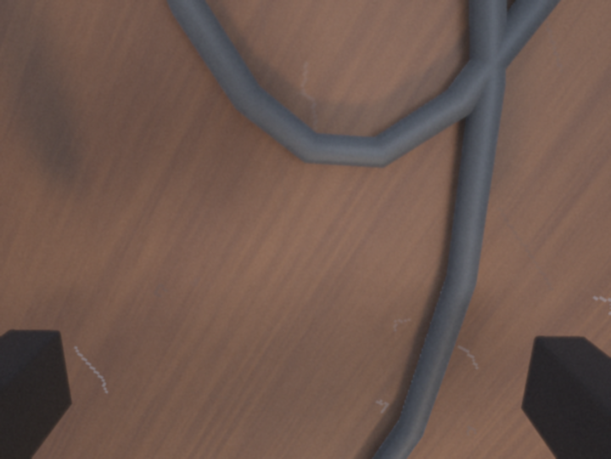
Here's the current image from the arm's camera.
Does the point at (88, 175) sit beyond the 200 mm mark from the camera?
No
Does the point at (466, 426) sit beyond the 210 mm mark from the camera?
No
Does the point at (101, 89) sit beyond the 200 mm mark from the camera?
No
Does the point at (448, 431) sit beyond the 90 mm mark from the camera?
Yes
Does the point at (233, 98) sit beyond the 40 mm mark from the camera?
Yes
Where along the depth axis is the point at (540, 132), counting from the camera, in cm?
9.2
